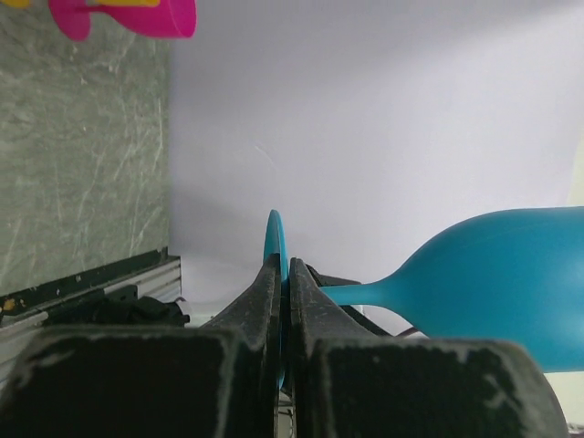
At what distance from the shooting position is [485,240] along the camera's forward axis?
153 millimetres

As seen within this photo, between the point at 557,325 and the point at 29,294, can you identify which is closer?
the point at 557,325

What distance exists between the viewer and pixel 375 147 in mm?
755

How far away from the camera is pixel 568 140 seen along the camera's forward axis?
2.305 feet

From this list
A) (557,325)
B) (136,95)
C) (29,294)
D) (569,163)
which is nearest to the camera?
(557,325)

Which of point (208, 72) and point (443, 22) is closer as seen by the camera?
point (443, 22)

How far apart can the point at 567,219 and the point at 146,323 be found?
503mm

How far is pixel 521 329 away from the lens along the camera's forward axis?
0.140m

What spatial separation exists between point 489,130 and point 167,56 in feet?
2.255

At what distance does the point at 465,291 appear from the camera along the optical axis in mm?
148

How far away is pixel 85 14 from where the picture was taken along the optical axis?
506 millimetres

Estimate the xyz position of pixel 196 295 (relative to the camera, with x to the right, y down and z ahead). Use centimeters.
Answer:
(-22.4, 17.5, 84.6)

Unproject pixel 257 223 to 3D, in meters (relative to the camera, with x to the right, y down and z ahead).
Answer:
(-0.075, 0.004, 0.807)

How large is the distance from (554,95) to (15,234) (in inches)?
36.56

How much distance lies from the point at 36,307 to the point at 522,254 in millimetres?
547

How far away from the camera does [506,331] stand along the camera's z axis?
0.464 ft

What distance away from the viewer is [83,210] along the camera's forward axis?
1.719 feet

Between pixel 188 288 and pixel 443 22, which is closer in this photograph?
pixel 443 22

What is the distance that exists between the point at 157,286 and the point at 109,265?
159mm

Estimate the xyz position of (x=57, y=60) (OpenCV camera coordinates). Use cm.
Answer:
(-30.8, -21.1, 46.5)

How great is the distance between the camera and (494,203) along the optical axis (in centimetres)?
73.5

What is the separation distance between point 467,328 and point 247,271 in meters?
0.699

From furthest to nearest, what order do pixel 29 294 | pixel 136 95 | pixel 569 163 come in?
1. pixel 569 163
2. pixel 136 95
3. pixel 29 294
